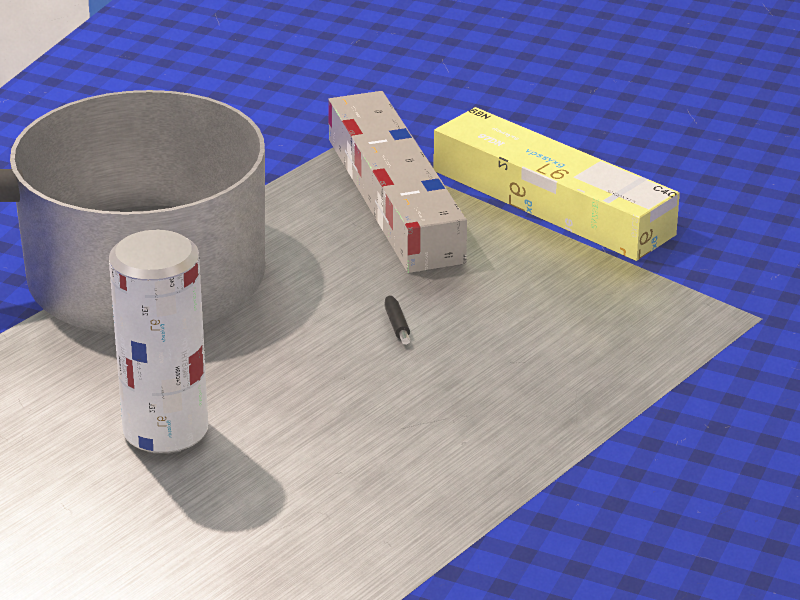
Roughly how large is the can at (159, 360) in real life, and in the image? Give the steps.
Actual size ≈ 14.0 cm
Edges: (152, 230), (165, 453)
Size in pixels = √((165 − 152)² + (453 − 230)²) = 223 px
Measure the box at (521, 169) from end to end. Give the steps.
Actual size ≈ 19.6 cm
Edges: (434, 133), (675, 233)
Size in pixels = √((675 − 434)² + (233 − 133)²) = 261 px
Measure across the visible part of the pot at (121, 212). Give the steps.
Actual size ≈ 16.4 cm
Edges: (17, 212), (264, 212)
Size in pixels = 264 − 17 = 247 px
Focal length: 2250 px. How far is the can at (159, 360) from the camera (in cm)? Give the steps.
Depth = focal length × actual size ÷ size in pixels = 2250 × 14.0 ÷ 223 = 141.3 cm
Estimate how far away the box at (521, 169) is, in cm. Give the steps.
Depth = focal length × actual size ÷ size in pixels = 2250 × 19.6 ÷ 261 = 169.0 cm
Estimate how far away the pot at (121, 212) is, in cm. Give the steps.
Depth = focal length × actual size ÷ size in pixels = 2250 × 16.4 ÷ 247 = 149.4 cm
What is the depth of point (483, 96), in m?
1.776
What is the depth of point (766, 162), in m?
1.689
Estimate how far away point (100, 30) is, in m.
1.873
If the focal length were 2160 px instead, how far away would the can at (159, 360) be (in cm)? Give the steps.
Depth = focal length × actual size ÷ size in pixels = 2160 × 14.0 ÷ 223 = 135.6 cm
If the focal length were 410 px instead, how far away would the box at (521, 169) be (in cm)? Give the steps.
Depth = focal length × actual size ÷ size in pixels = 410 × 19.6 ÷ 261 = 30.8 cm
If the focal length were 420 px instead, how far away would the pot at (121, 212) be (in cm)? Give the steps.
Depth = focal length × actual size ÷ size in pixels = 420 × 16.4 ÷ 247 = 27.9 cm
